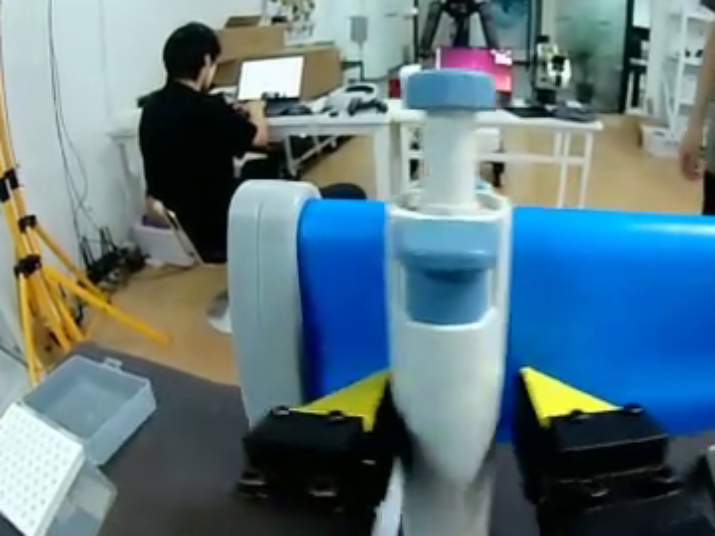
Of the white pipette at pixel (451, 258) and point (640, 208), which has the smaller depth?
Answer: white pipette at pixel (451, 258)
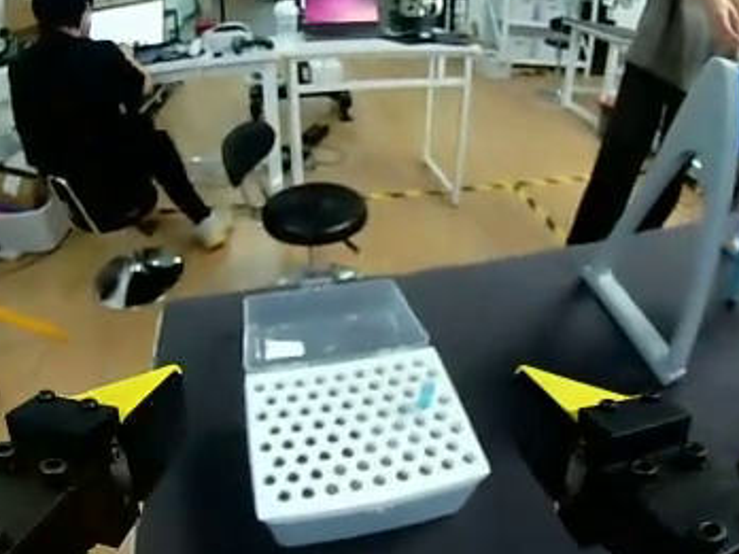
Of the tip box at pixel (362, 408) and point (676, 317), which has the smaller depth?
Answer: tip box at pixel (362, 408)
